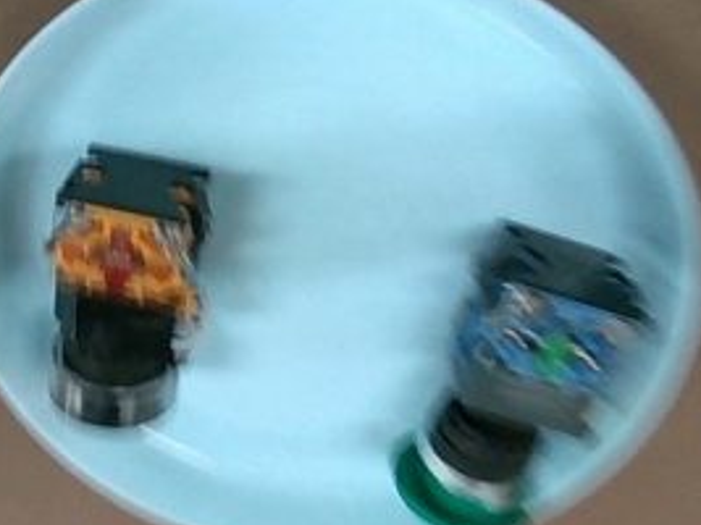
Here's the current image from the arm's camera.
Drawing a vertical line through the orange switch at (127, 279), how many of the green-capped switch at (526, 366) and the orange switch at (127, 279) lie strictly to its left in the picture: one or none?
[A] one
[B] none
B
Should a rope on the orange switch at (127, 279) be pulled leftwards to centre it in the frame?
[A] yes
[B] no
B
